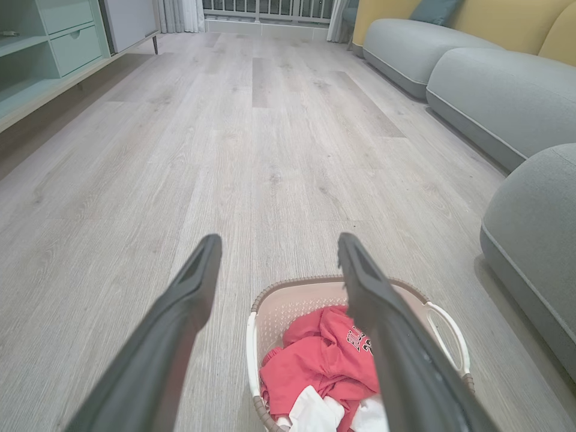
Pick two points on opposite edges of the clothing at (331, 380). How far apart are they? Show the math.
Actual size: about 16.2 cm
Opposite edges: (282, 339), (359, 403)
Size in the image = sqrt((359 - 282)^2 + (403 - 339)^2) = 100 px
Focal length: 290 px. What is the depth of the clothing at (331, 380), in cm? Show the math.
Depth = focal length * actual size / size in the image = 290 * 16.2 / 100 = 47.0 cm
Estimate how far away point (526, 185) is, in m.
0.596
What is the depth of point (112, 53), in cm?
156.1
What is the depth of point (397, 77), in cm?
207.9
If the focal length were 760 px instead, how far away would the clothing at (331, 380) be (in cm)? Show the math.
Depth = focal length * actual size / size in the image = 760 * 16.2 / 100 = 123.1 cm
